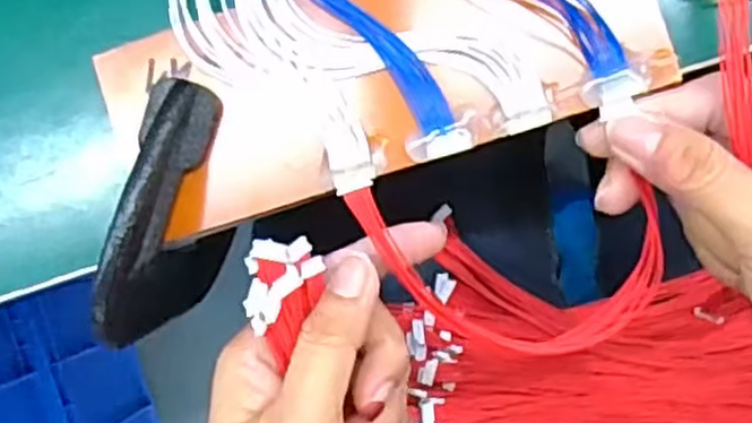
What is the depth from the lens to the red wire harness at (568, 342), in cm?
30.4
